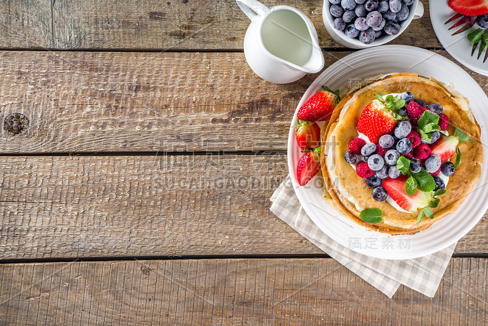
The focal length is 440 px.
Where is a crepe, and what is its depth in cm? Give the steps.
Location: (355, 185)
Edge pixels: (325, 185), (474, 118)
Apparent size = sqrt((474 - 325)**2 + (185 - 118)**2) = 163 px
Physical size ~ 17.8 cm
Depth = focal length * physical size / apparent size = 440 * 17.8 / 163 = 48.0 cm
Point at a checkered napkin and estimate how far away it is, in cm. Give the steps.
Location: (361, 263)
Edge pixels: (269, 208), (436, 287)
Apparent size = sqrt((436 - 269)**2 + (287 - 208)**2) = 185 px
Physical size ~ 22.4 cm
Depth = focal length * physical size / apparent size = 440 * 22.4 / 185 = 53.3 cm
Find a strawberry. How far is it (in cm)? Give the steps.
Location: (402, 196)
Edge pixels: (383, 181), (426, 206)
Apparent size = sqrt((426 - 383)**2 + (206 - 181)**2) = 50 px
Physical size ~ 5.0 cm
Depth = focal length * physical size / apparent size = 440 * 5.0 / 50 = 44.0 cm
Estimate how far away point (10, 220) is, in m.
0.54
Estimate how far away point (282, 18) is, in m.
0.47
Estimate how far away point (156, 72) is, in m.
0.53
